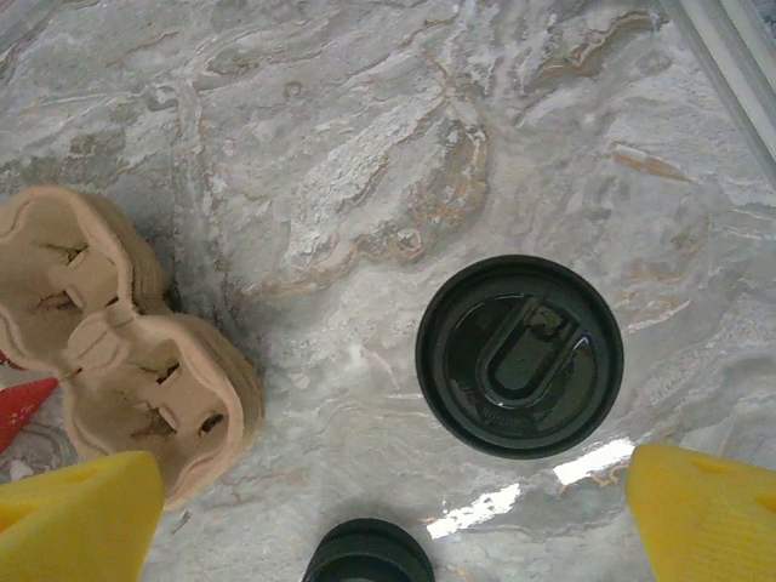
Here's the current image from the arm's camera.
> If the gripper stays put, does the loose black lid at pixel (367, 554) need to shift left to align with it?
no
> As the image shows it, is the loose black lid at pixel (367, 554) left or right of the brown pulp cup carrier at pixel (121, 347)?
right
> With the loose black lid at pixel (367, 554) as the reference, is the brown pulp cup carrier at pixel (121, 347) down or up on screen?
up
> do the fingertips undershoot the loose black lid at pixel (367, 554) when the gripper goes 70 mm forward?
yes
